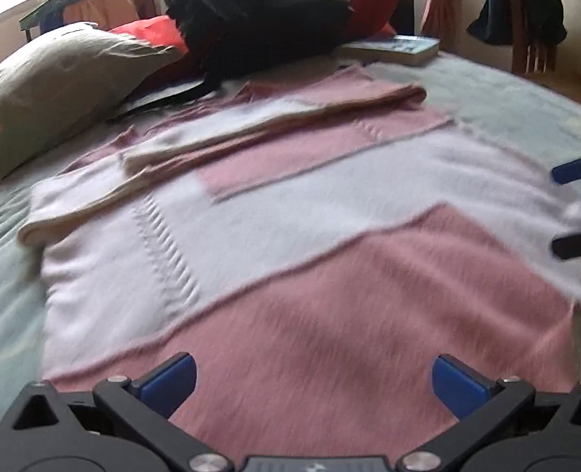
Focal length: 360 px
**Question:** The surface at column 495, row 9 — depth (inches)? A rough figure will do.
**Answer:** I'd say 39 inches.

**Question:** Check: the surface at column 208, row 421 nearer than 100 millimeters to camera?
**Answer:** No.

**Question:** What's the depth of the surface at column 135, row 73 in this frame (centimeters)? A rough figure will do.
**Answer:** The depth is 60 centimeters.

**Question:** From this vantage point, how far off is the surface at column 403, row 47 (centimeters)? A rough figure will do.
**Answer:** It's 74 centimeters away.

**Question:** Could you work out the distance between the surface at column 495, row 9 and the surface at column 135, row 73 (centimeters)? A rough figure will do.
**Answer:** It comes to 124 centimeters.

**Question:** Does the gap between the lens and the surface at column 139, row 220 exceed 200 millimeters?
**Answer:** Yes.

